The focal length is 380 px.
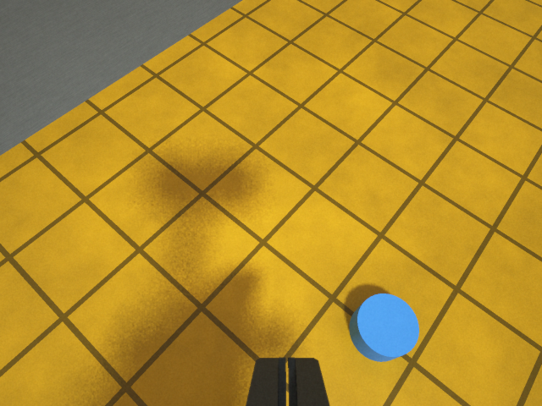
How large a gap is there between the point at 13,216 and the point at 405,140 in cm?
29.1

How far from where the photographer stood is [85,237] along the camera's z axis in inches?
9.74

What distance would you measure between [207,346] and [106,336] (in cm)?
5.9

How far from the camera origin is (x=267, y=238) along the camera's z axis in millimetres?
252

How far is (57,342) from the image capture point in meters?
0.215

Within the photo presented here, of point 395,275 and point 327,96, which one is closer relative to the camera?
point 395,275

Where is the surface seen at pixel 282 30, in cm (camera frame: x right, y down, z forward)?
(1.1, -16.6, 36.0)

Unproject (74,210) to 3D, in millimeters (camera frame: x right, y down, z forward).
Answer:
(-135, 5, 257)

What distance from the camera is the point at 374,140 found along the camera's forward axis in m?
0.298

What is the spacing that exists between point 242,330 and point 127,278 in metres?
0.079

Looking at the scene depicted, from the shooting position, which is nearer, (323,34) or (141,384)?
(141,384)

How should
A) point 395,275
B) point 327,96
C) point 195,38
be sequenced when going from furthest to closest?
point 195,38
point 327,96
point 395,275

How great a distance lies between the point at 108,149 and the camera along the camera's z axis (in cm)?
28.3

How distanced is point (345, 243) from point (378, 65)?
0.183m

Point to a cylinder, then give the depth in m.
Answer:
(384, 327), 0.206 m

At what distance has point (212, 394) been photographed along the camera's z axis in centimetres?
20.5

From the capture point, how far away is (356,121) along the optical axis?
30.7 centimetres

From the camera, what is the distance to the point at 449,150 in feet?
0.971
